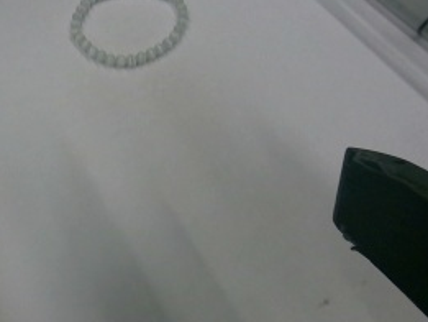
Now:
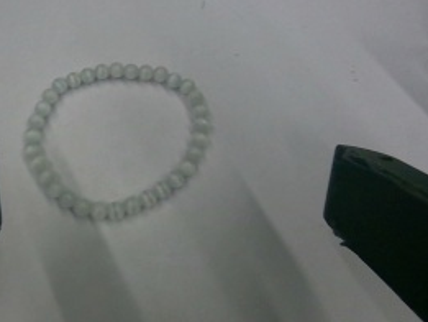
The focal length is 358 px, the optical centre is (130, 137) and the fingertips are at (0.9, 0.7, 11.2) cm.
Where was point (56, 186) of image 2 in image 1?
[92, 49]
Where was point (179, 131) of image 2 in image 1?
[168, 21]
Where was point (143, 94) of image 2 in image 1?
[144, 2]
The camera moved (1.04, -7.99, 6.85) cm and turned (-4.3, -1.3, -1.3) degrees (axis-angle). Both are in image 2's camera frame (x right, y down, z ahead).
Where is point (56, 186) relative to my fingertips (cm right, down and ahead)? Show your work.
Match in image 1: (92, 49)
Lens distortion: small
Corrected for the turn = (92, 49) rotated by (4.3, 1.3, 1.3) degrees = (102, 19)
Disparity in y = 19 - 186 = -167 px
Pixels from centre = 19 - 137 = -118 px
Depth = (focal length * move down - pixels from centre * move ahead) / disparity = (358 * (-7.99) - (-118) * 6.85) / (-167) = (-2860.42 - (-808.3)) / (-167) = -2052.12 / (-167) = 12.3 cm
Right of the camera = (x - centre x) * depth / focal length = (56 - 130) * 12.3 / 358 = -2.5 cm
Down from the camera = (y - centre y) * depth / focal length = (186 - 137) * 12.3 / 358 = 1.7 cm
From the fingertips = (right, down, depth) - fingertips = (-2.5, 1.7, 12.3) - (0.9, 0.7, 11.2) = (-3.4, 1.0, 1.1) cm
Would the fingertips close on that exact spot? maybe
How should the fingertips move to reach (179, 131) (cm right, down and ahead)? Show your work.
Match in image 1: (168, 21)
Lens distortion: small
Corrected for the turn = (168, 21) rotated by (4.3, 1.3, 1.3) degrees = (180, -9)
Disparity in y = -9 - 131 = -140 px
Pixels from centre = -9 - 137 = -146 px
Depth = (focal length * move down - pixels from centre * move ahead) / disparity = (358 * (-7.99) - (-146) * 6.85) / (-140) = (-2860.42 - (-1000.1)) / (-140) = -1860.32 / (-140) = 13.3 cm
Right of the camera = (x - centre x) * depth / focal length = (179 - 130) * 13.3 / 358 = 1.8 cm
Down from the camera = (y - centre y) * depth / focal length = (131 - 137) * 13.3 / 358 = -0.2 cm
From the fingertips = (right, down, depth) - fingertips = (1.8, -0.2, 13.3) - (0.9, 0.7, 11.2) = (0.9, -0.9, 2.1) cm
Would the fingertips close on that exact spot? no
